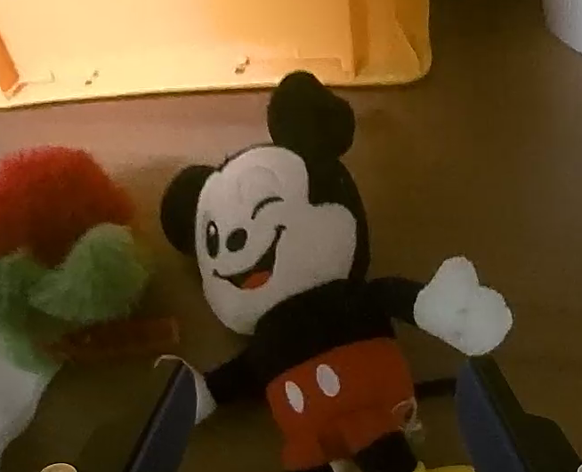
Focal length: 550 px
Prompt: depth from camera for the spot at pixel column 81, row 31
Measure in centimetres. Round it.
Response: 28

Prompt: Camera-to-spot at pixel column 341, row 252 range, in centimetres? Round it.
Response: 16

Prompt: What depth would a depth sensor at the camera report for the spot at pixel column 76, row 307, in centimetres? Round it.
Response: 16

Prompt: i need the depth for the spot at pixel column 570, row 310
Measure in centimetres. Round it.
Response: 19

